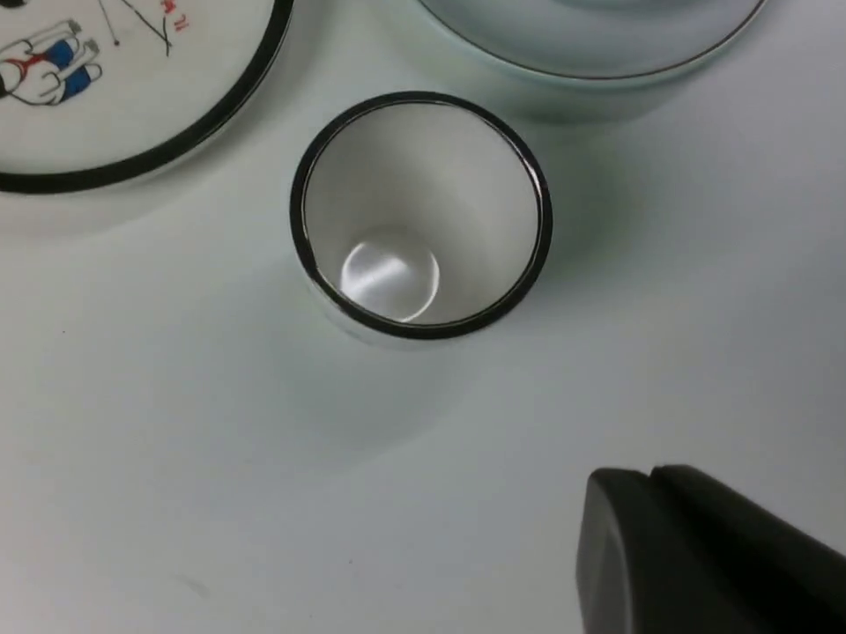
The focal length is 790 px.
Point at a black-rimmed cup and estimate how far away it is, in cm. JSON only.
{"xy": [420, 205], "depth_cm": 27.7}
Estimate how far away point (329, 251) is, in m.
0.276
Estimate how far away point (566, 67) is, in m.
0.323
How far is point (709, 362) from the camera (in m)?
0.312
